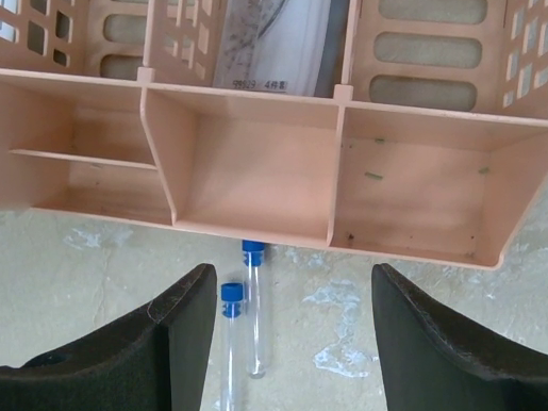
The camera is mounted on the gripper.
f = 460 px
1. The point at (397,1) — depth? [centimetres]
It's roughly 25.6 cm from the lens.
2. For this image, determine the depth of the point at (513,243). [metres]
Close to 0.250 m.
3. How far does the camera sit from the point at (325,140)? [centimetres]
I'd estimate 23.9 cm.
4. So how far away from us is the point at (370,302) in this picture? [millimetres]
That's 263 mm.
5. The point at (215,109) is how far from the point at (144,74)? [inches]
They're about 1.6 in apart.
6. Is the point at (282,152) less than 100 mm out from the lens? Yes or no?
no
